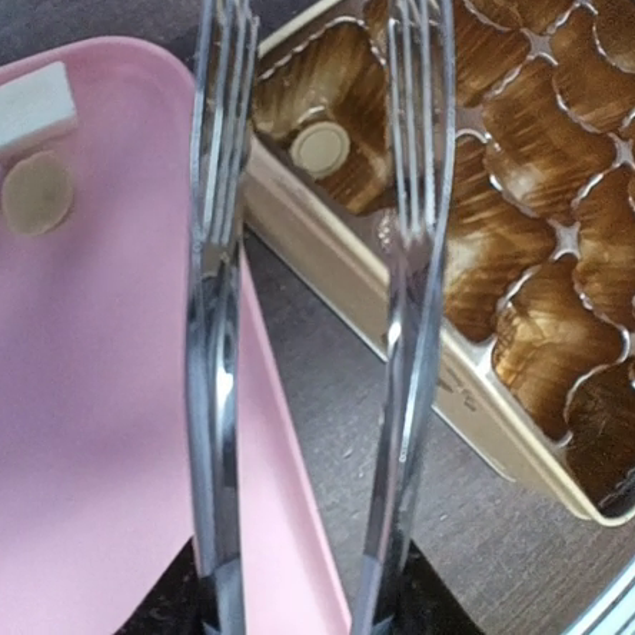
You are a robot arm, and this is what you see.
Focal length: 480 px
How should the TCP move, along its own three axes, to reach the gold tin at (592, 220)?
Right: 10.8 centimeters; up: 5.2 centimeters; forward: 8.9 centimeters.

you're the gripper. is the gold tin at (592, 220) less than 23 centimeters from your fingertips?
Yes.

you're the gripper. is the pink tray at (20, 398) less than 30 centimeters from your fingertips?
Yes.

